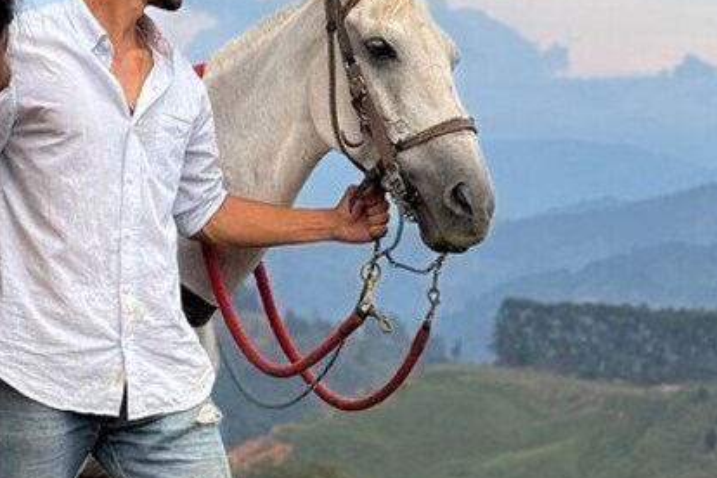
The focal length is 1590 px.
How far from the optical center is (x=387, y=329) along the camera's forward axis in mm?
4906

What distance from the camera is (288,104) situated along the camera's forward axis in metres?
5.41

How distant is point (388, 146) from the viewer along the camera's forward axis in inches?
197

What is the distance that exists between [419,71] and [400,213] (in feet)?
1.49

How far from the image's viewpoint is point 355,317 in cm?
514

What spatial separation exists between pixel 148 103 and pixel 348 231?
2.73 feet

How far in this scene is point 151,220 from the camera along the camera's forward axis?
14.1 ft

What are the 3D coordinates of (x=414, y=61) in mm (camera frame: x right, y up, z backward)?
(179, 565, -5071)

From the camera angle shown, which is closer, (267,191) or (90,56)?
(90,56)

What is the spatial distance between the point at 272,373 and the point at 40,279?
3.72ft

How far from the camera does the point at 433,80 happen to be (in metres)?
5.03

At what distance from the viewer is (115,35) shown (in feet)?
14.3

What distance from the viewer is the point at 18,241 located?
4254 mm

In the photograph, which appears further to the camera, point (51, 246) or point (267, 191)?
point (267, 191)

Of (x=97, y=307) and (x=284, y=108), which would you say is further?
(x=284, y=108)

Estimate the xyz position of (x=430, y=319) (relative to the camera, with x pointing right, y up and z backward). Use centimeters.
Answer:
(23, -26, -509)

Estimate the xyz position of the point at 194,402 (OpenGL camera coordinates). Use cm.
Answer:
(-45, -45, -436)

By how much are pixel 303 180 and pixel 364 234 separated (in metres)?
0.68

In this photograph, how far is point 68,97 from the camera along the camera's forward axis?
418 cm

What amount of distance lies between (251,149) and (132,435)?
1419 millimetres

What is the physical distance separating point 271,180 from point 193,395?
48.3 inches
